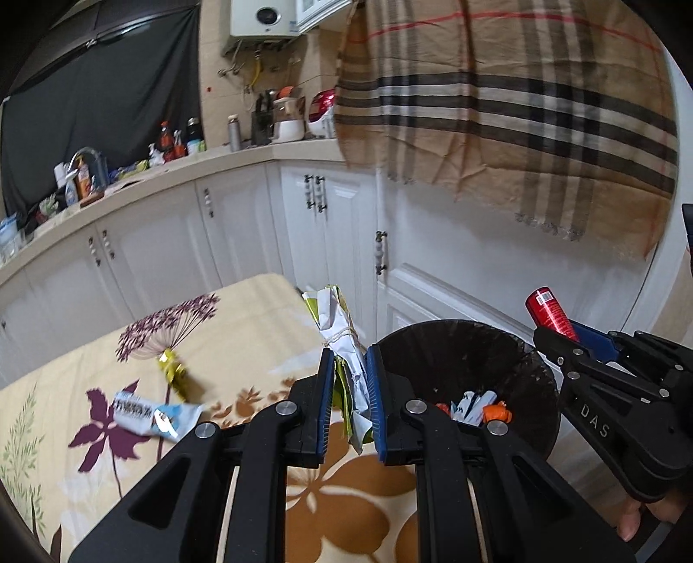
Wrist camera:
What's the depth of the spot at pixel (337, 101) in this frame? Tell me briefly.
Estimated at 0.425 meters.
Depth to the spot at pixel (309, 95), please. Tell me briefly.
Somewhere near 1.134 meters.
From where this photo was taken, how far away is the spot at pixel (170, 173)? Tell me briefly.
Maybe 0.714 meters.
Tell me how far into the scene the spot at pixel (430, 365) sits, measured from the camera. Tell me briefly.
Somewhere near 0.388 meters.
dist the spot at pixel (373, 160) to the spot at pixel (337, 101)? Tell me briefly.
approx 0.148 meters
